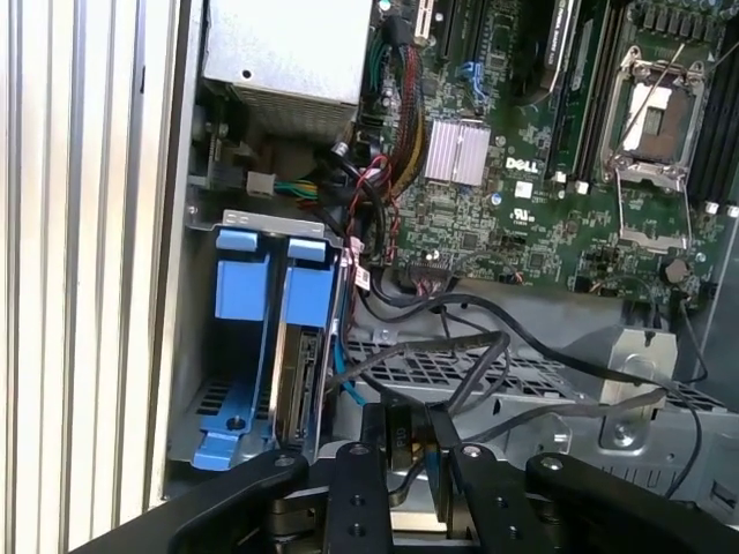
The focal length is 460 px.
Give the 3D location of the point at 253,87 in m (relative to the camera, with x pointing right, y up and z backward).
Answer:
(-0.046, 0.078, -0.182)

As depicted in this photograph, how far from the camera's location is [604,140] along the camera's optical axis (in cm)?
35.9

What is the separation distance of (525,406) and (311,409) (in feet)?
0.496

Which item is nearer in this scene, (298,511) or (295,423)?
(298,511)

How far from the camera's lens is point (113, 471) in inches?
14.20

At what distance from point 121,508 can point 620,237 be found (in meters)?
0.449

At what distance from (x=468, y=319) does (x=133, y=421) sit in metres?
0.283

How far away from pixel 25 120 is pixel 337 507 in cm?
36.7

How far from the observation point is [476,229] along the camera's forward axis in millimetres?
360

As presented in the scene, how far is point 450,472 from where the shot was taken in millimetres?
106

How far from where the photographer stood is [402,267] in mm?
358

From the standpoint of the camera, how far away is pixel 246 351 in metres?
0.351

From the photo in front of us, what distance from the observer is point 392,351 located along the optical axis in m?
0.347

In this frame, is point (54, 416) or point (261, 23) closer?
point (261, 23)

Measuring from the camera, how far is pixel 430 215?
0.353 meters

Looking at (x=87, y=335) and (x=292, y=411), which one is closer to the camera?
(x=292, y=411)

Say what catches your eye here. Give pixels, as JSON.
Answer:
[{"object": "black disk wire", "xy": [485, 346]}]

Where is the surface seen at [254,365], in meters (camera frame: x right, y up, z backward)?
(-0.085, -0.062, -0.342)
